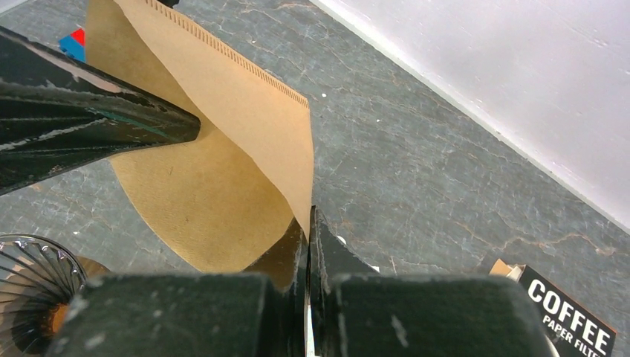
(1) I want the depth gap: how far behind the point at (579, 119) is the point at (510, 129)?
Solution: About 79 millimeters
(2) How much distance separates the camera from the point at (484, 259)?
Solution: About 461 millimeters
(3) From where this photo was taken, how far away is the point at (562, 259)?
Solution: About 478 millimeters
(4) Which one is more distant from the lens: the point at (179, 41) or the point at (290, 67)?
Solution: The point at (290, 67)
(5) Give me the depth of the point at (82, 44).
Solution: About 469 millimeters
